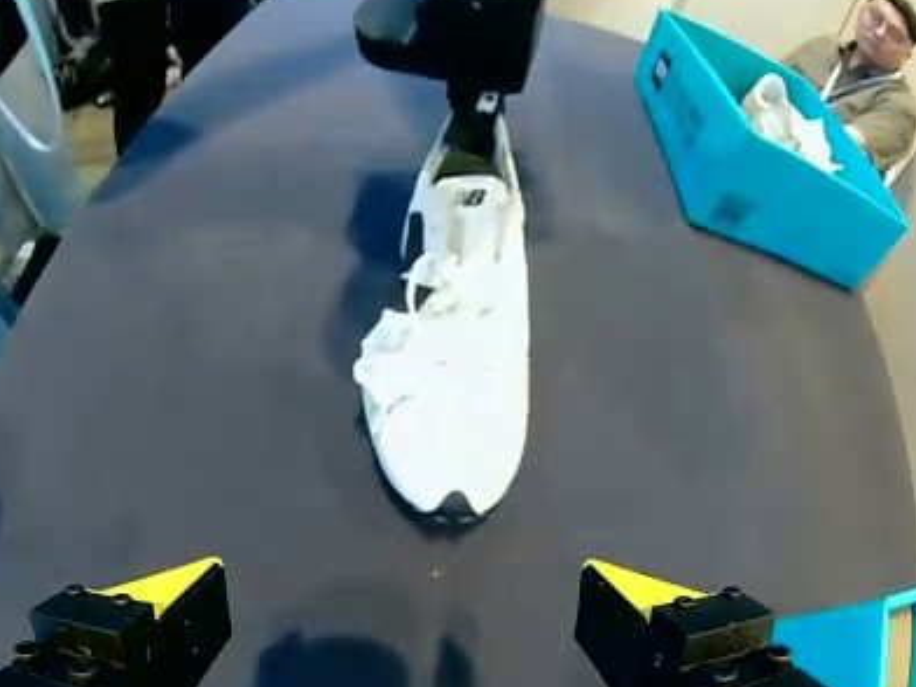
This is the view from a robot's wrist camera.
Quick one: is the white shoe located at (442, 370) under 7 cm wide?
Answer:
No.
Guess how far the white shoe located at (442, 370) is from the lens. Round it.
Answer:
28 cm.
